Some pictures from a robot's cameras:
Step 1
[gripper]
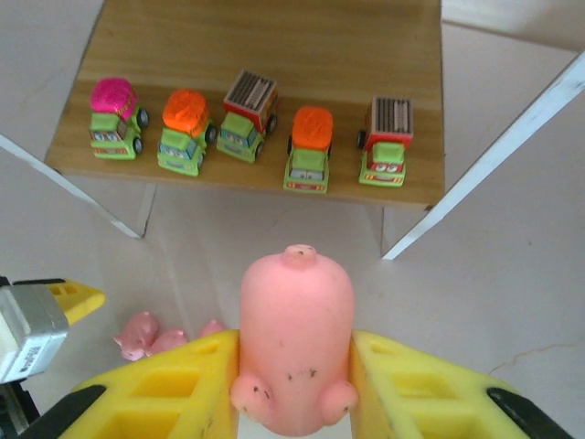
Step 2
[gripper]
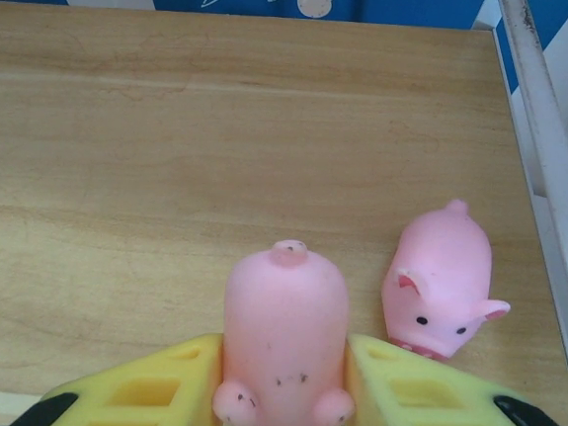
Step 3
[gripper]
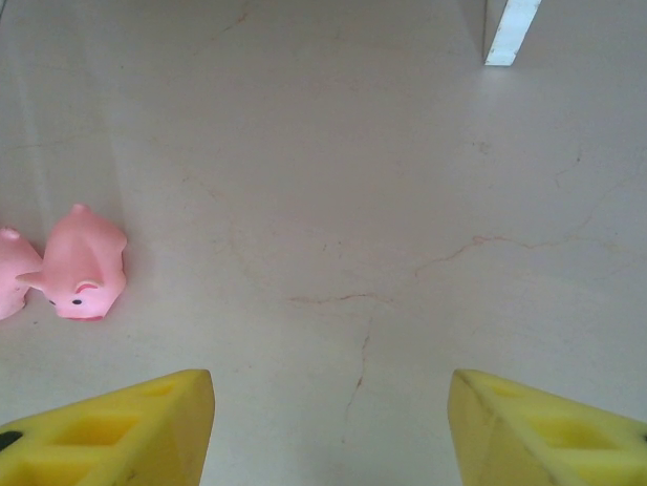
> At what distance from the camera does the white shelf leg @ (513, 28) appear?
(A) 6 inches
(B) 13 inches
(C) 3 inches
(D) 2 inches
(A)
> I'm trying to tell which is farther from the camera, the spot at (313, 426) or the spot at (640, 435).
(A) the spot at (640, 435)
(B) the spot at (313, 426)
(B)
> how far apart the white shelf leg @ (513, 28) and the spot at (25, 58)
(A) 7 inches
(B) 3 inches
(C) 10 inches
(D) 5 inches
(C)
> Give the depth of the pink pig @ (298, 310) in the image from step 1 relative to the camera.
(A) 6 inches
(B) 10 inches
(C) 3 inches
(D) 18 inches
(C)
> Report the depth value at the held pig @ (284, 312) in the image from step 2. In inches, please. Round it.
3 inches.
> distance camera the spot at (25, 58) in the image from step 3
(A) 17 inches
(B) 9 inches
(B)
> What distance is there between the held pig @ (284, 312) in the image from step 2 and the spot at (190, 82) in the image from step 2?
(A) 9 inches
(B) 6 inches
(B)
